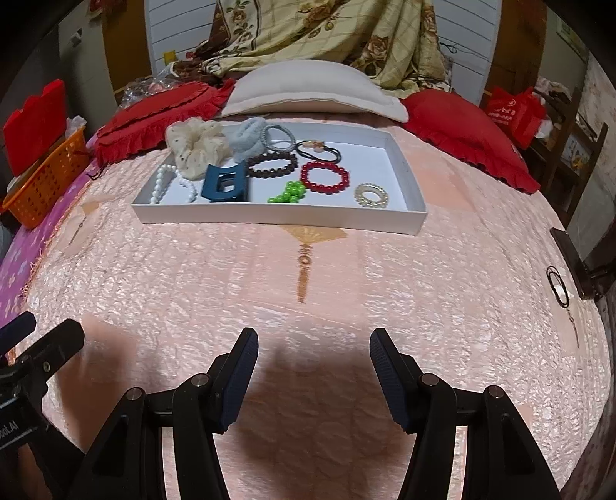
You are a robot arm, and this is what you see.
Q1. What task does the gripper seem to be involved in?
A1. It seems to be picking up or sorting small accessories, such as bracelets and hair ties, using a shallow tray.

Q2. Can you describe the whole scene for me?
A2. Black gripper fingers reach over a shiny pink quilted cover, where a shallow white tray holds bracelets, hair ties and a dark blue object. Behind the tray are a white pillow and red cushions, with a patterned cloth at the back. An orange basket sits on the left, and a dark looped item lies on the cover at the right.

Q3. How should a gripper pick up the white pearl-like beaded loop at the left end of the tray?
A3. Pinch a few of its beads gently and lift slowly, so the strand isn't stretched or snagged on the items next to it.

Q4. Does the camera see the spot at (242, 371) at a greater distance than the white tray near (277, 219)? Answer yes or no.
A4. No.

